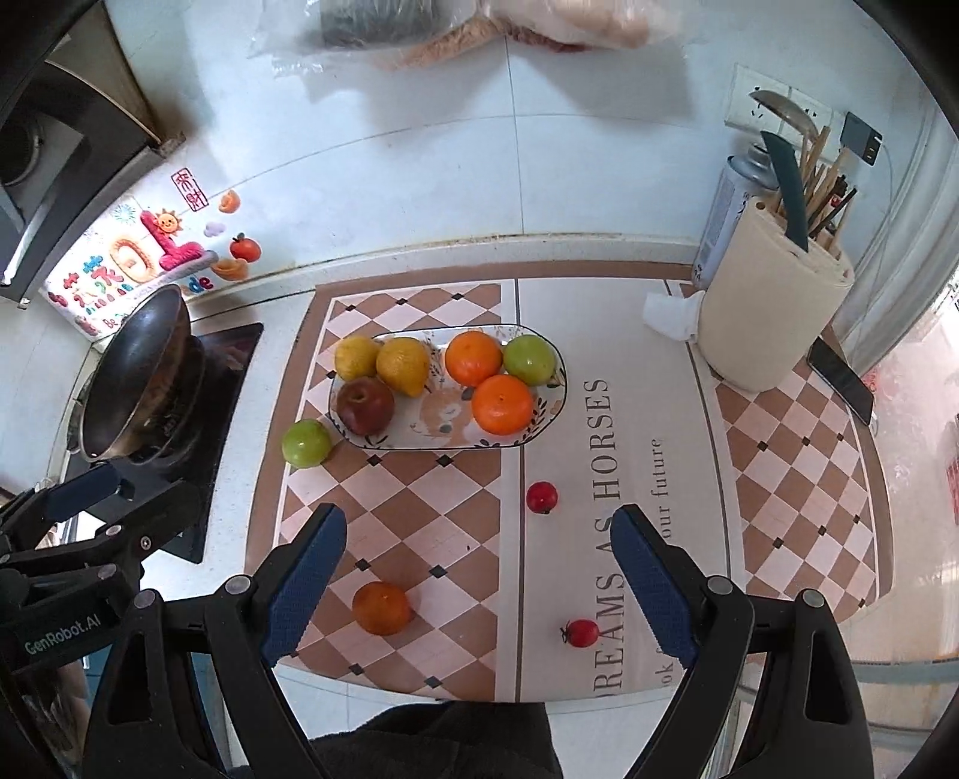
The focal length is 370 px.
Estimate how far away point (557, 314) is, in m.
0.47
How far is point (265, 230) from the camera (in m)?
0.46
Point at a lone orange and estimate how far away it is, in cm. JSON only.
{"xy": [382, 607], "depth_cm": 29.1}
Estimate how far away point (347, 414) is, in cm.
37.6
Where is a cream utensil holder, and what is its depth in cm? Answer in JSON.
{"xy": [774, 312], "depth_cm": 27.9}
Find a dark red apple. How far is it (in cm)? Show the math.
Pixel: (364, 405)
Edge pixels: (343, 383), (386, 427)
Apparent size = √((386 - 343)² + (427 - 383)²) = 62 px
True size ≈ 6.7 cm
Distance from the camera = focal length × true size / apparent size = 370 × 6.7 / 62 = 40.0 cm
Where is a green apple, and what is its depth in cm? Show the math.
Pixel: (529, 359)
Edge pixels: (509, 341), (550, 379)
Apparent size = √((550 - 509)² + (379 - 341)²) = 56 px
True size ≈ 5.9 cm
Distance from the camera = focal length × true size / apparent size = 370 × 5.9 / 56 = 39.0 cm
